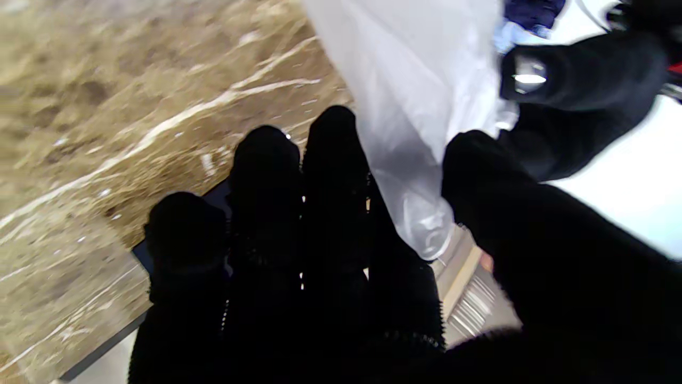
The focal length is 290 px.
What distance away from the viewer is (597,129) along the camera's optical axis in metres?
0.143

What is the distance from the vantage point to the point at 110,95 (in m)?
0.126

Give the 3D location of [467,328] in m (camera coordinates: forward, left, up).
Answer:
(0.698, -0.327, -0.332)

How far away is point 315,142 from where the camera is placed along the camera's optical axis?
0.096m

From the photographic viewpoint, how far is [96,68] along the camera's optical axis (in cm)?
11.4

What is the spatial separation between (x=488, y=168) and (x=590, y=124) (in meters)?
0.111

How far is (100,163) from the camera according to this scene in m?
0.150

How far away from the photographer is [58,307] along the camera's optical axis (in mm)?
234

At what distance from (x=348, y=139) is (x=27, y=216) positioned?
165 millimetres

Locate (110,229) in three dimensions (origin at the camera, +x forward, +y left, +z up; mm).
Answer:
(203, 155, -27)

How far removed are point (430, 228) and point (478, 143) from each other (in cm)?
3.2

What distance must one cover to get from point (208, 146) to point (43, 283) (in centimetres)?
14.2

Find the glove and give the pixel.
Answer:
[421, 106]

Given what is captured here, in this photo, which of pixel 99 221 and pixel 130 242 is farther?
pixel 130 242

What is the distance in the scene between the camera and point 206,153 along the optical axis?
0.219m

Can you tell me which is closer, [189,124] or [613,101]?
[613,101]

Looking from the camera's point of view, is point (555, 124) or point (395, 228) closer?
point (395, 228)

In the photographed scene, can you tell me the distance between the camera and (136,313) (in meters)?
0.417
